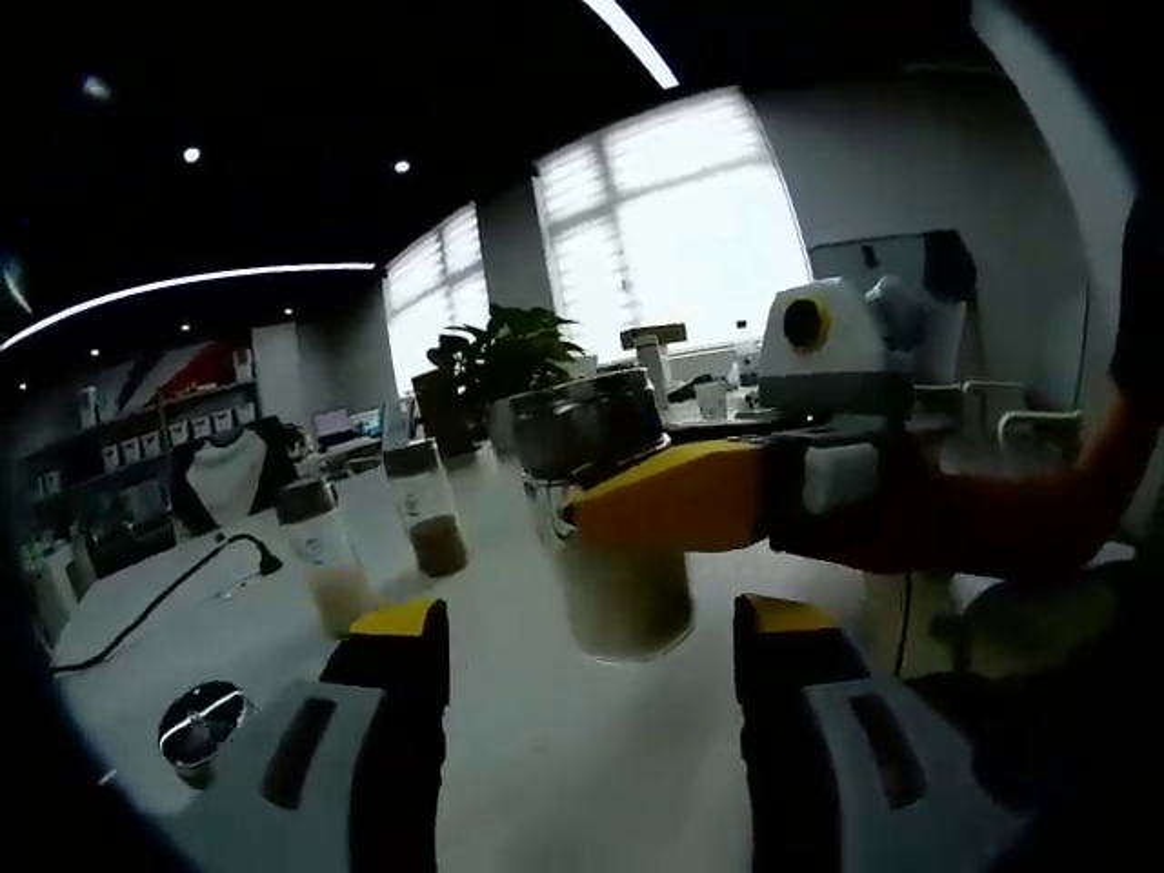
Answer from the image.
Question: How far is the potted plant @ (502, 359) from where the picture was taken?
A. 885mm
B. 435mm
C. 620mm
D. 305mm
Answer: A

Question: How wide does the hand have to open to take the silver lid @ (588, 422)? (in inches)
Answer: 0.9in

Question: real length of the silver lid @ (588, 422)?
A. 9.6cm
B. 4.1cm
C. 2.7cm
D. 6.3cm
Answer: B

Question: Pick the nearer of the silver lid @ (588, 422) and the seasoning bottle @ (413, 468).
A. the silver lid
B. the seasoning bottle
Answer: A

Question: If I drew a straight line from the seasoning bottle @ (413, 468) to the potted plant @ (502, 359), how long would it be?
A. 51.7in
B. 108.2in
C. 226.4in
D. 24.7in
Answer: D

